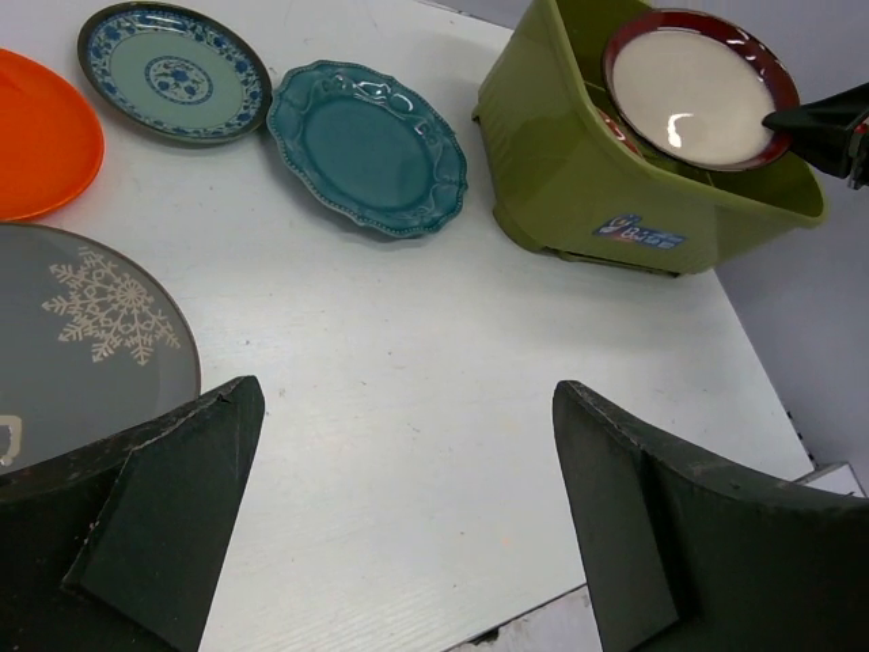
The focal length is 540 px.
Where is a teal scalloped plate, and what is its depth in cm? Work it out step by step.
Location: (367, 143)
Edges: (277, 91), (461, 204)
Size in pixels = sqrt((461 - 277)^2 + (204 - 91)^2) = 216 px
Physical size ≈ 19.9 cm
Distance = focal length * physical size / size in pixels = 540 * 19.9 / 216 = 49.8 cm
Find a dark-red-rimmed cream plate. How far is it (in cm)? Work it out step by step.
Location: (695, 84)
Edges: (605, 54), (766, 114)
Size in pixels = sqrt((766 - 605)^2 + (114 - 54)^2) = 172 px
Physical size ≈ 17.5 cm
Distance = focal length * physical size / size in pixels = 540 * 17.5 / 172 = 54.9 cm
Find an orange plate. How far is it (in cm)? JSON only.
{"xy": [49, 125], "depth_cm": 38.5}
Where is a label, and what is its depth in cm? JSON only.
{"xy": [622, 230], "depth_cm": 53.7}
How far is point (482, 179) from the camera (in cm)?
59.6
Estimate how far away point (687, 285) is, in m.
0.703
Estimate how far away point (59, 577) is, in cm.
7.0
